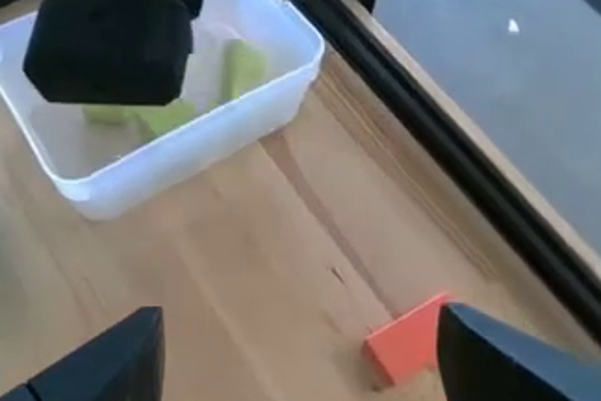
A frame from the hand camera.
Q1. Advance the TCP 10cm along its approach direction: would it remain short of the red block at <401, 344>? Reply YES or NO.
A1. YES.

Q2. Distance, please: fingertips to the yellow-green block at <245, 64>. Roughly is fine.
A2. Approximately 37cm.

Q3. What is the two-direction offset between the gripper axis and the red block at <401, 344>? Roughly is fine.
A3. 8cm right; 13cm down.

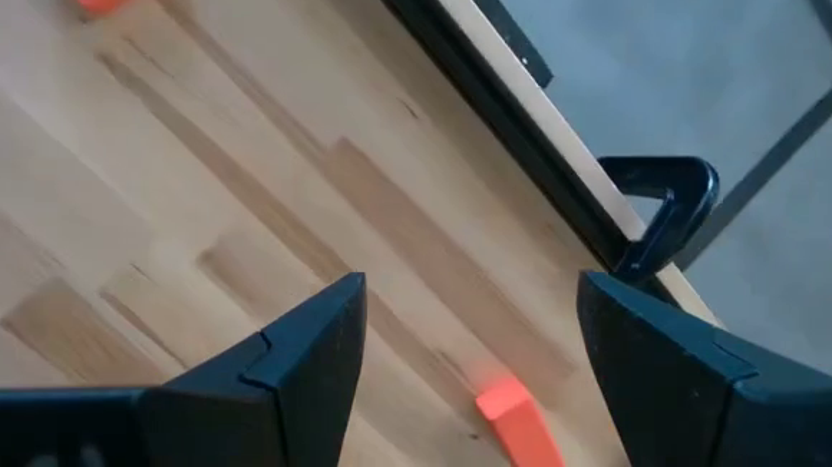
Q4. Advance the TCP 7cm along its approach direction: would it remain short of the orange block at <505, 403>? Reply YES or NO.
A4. YES.

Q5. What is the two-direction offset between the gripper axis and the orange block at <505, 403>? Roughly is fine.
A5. 4cm right; 16cm down.

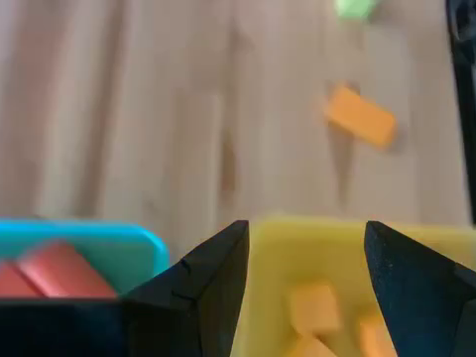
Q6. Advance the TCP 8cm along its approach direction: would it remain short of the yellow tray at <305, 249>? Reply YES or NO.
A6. YES.

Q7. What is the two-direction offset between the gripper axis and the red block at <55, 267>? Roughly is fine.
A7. 16cm left; 7cm down.

